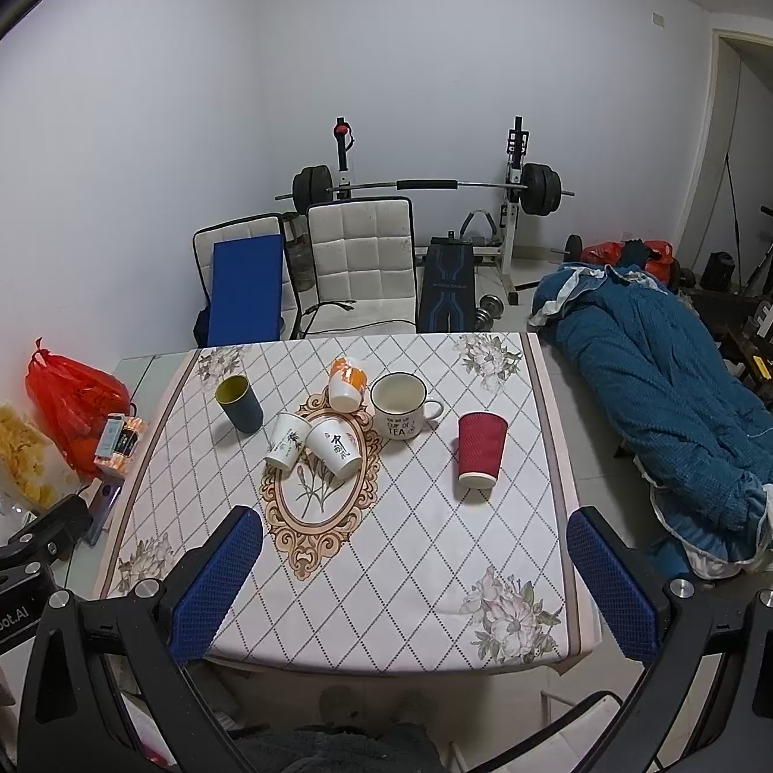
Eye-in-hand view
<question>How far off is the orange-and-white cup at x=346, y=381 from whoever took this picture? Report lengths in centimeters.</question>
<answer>Around 66.9 centimeters.</answer>
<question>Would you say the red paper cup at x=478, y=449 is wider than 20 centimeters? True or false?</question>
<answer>false</answer>
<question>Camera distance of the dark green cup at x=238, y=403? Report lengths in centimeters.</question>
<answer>About 60.7 centimeters from the camera.</answer>
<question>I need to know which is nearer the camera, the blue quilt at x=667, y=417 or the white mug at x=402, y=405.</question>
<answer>The white mug is nearer the lens.</answer>
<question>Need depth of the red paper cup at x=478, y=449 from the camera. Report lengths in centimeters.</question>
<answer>Roughly 56.9 centimeters from the viewpoint.</answer>
